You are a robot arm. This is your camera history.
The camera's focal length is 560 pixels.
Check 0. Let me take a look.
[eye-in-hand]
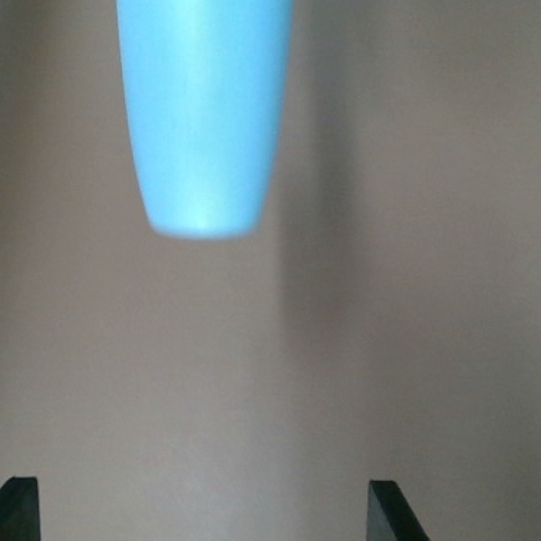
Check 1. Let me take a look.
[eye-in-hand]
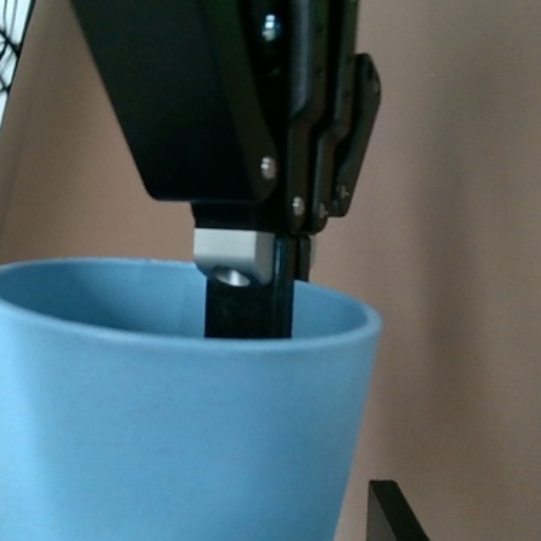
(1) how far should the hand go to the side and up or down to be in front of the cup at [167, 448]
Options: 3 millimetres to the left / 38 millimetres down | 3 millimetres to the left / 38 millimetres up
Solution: 3 millimetres to the left / 38 millimetres up
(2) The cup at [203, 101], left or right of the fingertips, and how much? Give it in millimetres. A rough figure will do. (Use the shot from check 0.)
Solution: 8 millimetres to the left.
